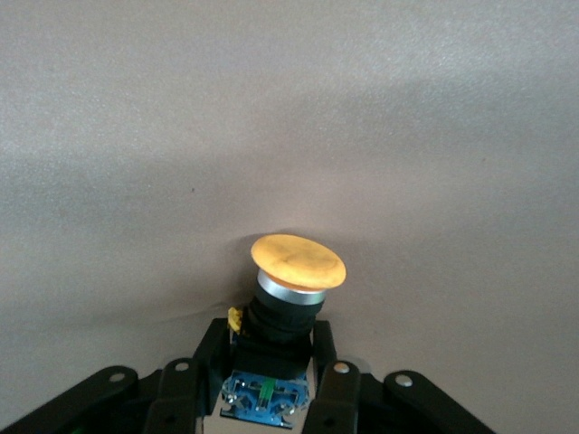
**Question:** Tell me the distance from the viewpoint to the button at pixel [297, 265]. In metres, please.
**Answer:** 0.132

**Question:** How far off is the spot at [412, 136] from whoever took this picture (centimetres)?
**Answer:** 14.7

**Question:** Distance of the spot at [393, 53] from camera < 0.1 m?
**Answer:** no

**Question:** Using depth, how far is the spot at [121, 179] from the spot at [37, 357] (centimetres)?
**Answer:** 9.8

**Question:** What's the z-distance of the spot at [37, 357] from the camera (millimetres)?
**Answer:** 166

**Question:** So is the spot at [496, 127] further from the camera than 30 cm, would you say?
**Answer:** no

